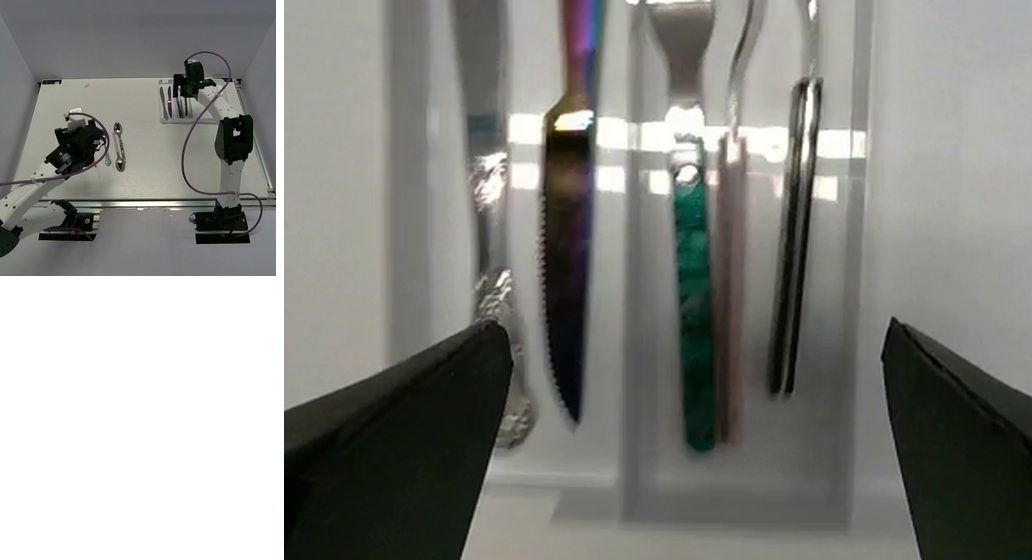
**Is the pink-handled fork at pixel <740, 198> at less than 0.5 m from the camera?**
Yes.

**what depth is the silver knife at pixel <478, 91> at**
0.270 m.

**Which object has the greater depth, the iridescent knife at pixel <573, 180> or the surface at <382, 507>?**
The iridescent knife at pixel <573, 180>.

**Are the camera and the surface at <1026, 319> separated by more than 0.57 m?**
No.

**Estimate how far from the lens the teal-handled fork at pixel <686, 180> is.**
0.263 m.

